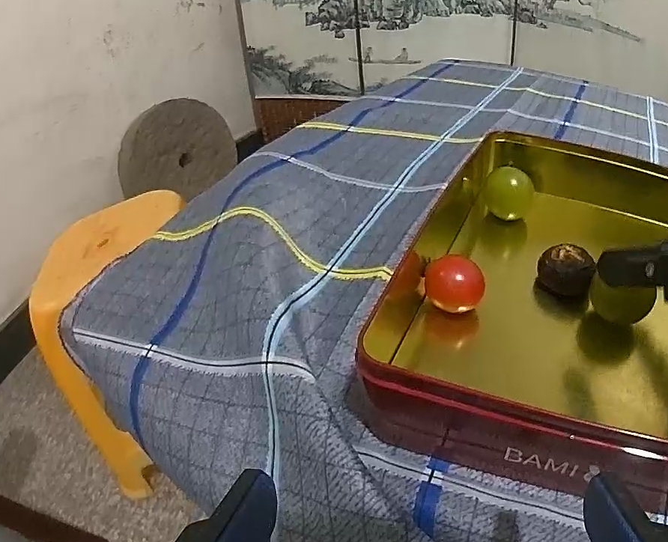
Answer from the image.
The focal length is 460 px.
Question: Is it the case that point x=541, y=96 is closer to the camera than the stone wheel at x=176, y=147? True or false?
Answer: true

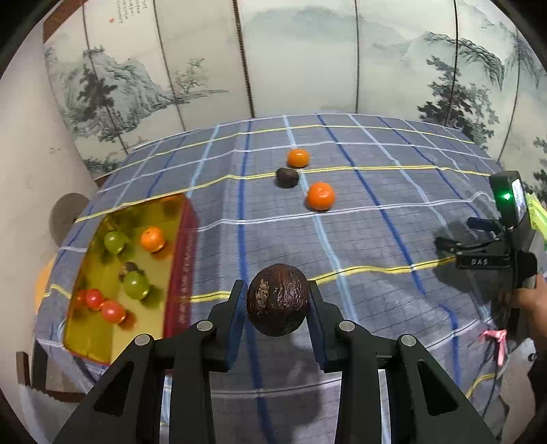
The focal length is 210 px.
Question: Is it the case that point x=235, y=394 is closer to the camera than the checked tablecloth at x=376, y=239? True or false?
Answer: true

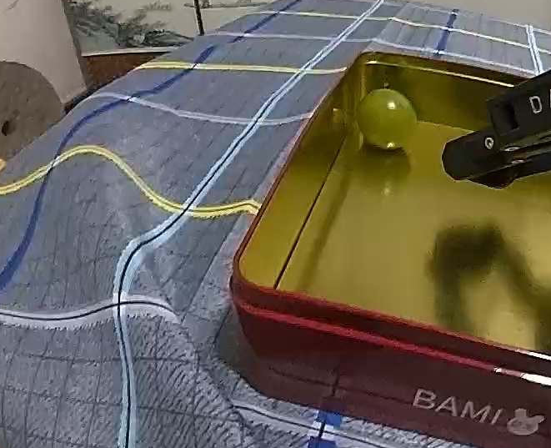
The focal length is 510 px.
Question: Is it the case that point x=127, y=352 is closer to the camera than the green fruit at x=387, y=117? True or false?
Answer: true

